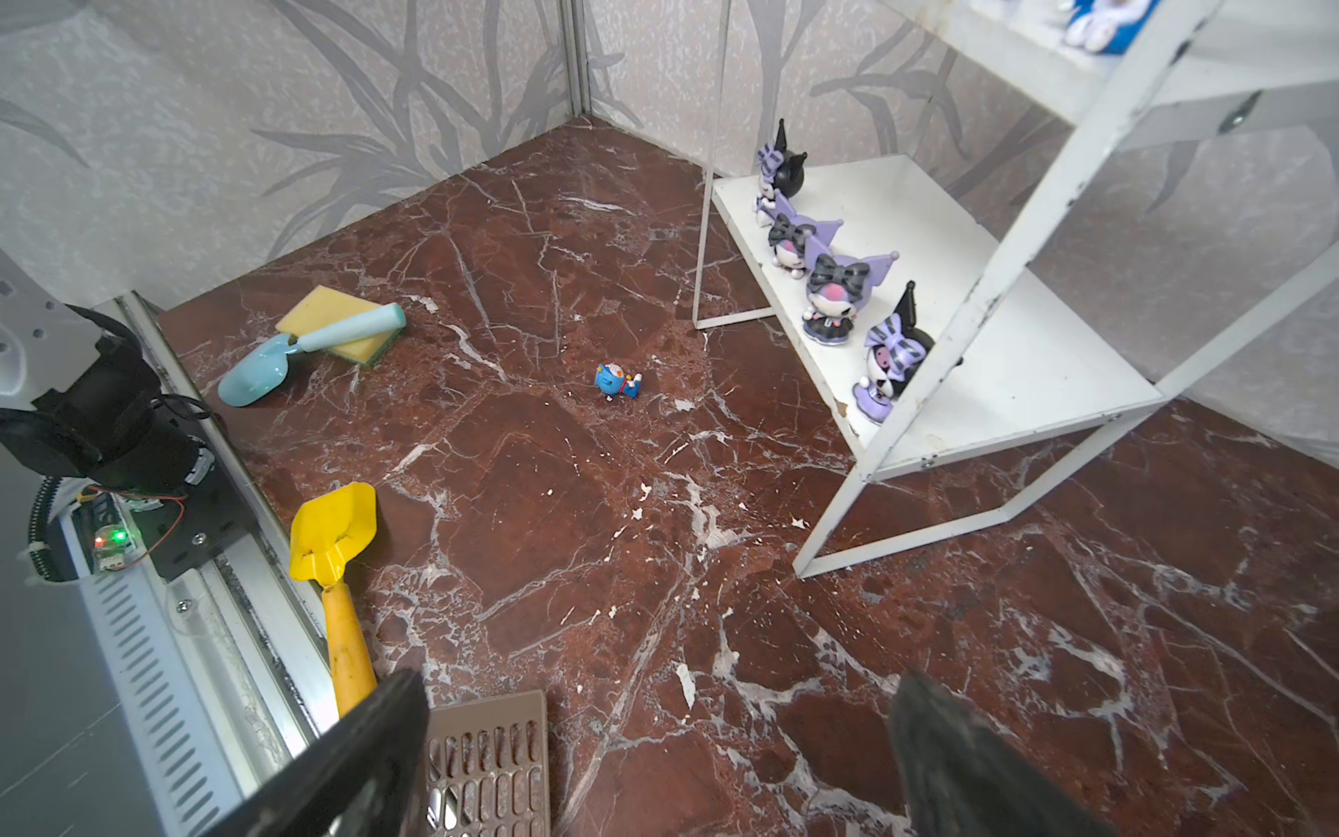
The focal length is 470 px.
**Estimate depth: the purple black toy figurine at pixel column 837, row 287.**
~27.5 cm

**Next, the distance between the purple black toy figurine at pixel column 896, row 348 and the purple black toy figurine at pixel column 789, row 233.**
~12.6 cm

